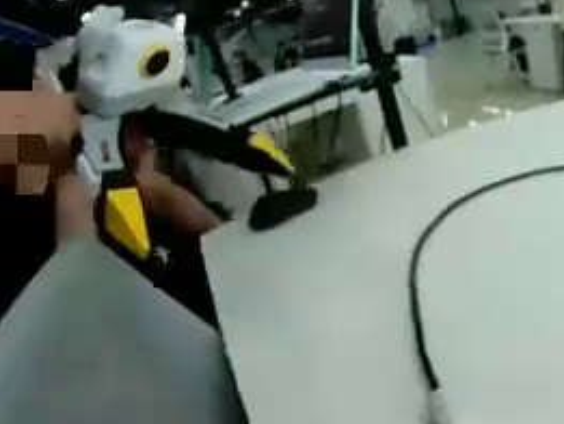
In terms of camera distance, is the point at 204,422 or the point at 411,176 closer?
the point at 204,422

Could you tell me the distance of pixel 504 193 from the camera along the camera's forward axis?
1.552ft

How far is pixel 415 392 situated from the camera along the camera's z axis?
262 millimetres

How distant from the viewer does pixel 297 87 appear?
0.75 m

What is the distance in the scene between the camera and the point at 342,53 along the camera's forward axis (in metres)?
0.70

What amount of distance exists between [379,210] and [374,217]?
18 mm

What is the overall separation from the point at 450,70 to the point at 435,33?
95.0 cm

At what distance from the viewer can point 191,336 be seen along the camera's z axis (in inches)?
15.90

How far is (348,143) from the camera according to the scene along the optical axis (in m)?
2.21

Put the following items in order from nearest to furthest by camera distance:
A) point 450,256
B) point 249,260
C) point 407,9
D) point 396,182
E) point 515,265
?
point 515,265 → point 450,256 → point 249,260 → point 396,182 → point 407,9

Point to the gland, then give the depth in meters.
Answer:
(441, 420), 0.225 meters

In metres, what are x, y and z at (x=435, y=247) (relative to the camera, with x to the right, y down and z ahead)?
(0.144, 0.032, 0.416)

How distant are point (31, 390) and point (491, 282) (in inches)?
13.48

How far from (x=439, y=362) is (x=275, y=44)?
578.9 cm

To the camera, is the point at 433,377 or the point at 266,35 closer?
the point at 433,377

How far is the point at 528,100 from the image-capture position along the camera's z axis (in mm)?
3502

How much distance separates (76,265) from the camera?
1.152ft

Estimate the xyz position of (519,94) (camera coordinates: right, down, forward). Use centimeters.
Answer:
(206.6, -120.7, 374.4)
